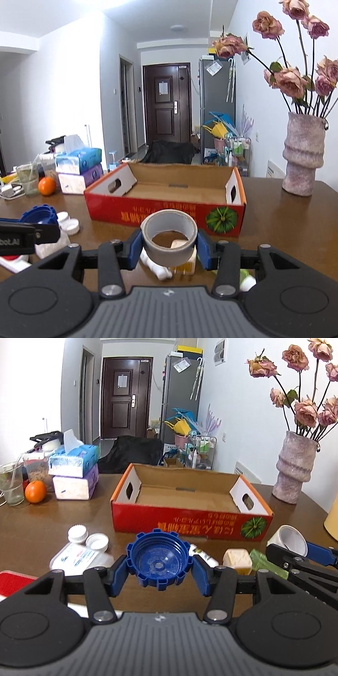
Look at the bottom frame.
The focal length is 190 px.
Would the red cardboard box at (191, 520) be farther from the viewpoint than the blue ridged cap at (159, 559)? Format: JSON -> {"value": true}
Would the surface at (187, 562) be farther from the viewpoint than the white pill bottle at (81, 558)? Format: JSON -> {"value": false}
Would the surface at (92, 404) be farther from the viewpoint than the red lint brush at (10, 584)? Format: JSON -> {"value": true}
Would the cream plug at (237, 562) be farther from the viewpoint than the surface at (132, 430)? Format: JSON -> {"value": false}
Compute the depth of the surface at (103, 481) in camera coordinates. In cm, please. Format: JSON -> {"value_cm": 59.4}
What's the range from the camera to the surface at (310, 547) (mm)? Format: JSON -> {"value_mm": 173}
